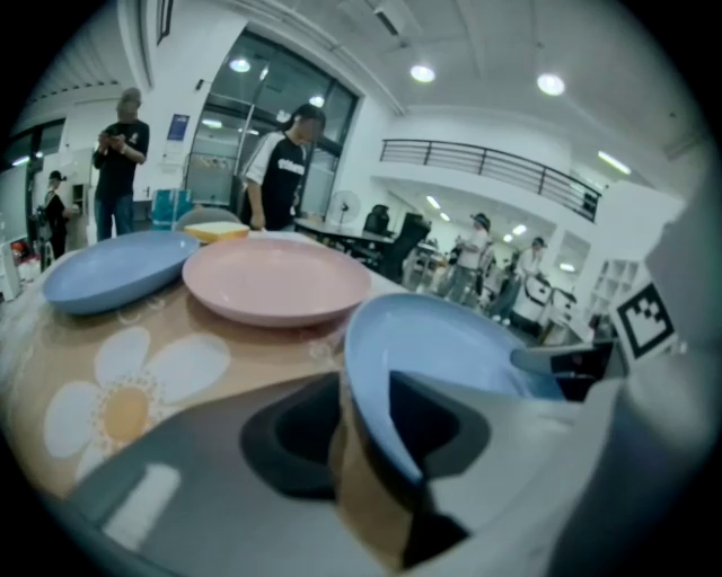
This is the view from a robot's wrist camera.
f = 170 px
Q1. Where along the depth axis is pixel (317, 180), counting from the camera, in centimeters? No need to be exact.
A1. about 388 cm

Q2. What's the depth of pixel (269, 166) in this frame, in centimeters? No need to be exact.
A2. about 76 cm

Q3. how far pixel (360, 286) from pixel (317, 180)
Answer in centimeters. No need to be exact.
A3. about 478 cm

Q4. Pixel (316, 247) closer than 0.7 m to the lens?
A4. yep

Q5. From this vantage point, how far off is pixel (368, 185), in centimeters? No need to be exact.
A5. about 482 cm

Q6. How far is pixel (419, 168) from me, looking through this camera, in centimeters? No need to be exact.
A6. about 392 cm

